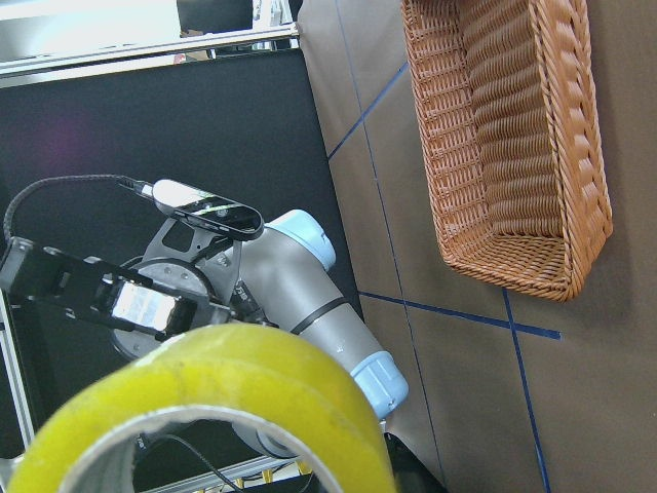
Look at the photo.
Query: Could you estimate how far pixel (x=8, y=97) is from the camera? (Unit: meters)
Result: 1.256 m
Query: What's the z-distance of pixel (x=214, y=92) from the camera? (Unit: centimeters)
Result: 136.5 cm
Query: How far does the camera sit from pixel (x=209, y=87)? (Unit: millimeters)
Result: 1364 mm
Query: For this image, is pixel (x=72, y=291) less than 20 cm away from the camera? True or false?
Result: False
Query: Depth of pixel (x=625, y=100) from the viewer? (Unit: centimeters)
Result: 36.9 cm
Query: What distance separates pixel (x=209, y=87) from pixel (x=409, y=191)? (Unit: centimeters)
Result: 79.6 cm
